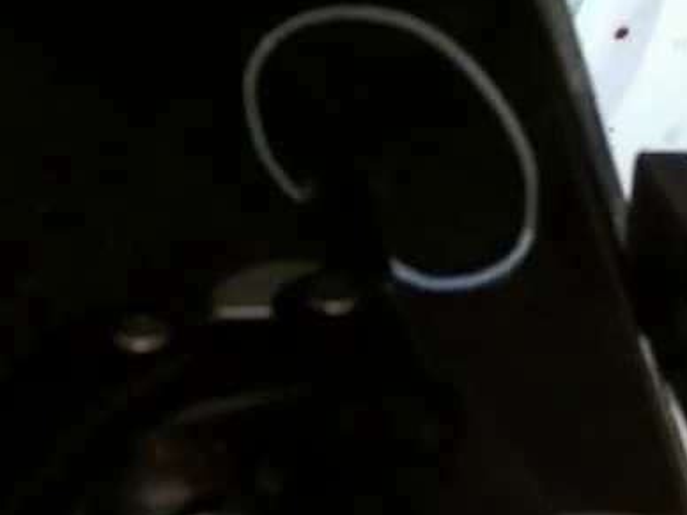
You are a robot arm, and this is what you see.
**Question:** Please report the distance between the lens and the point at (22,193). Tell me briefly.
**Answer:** The point at (22,193) sits about 18.8 cm away.

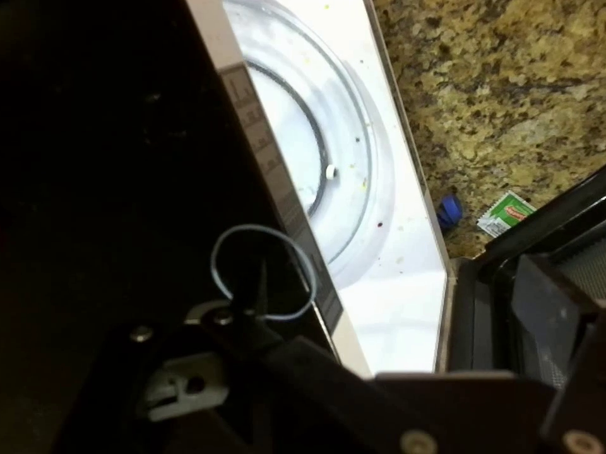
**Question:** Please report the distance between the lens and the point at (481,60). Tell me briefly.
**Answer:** The point at (481,60) sits about 36.9 cm away.

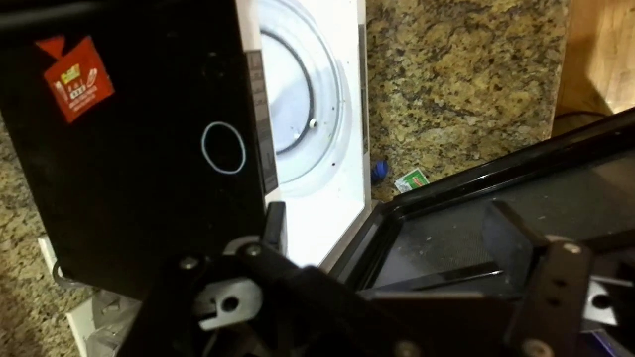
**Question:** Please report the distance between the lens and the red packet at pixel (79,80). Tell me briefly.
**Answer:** The red packet at pixel (79,80) sits about 29.8 cm away.

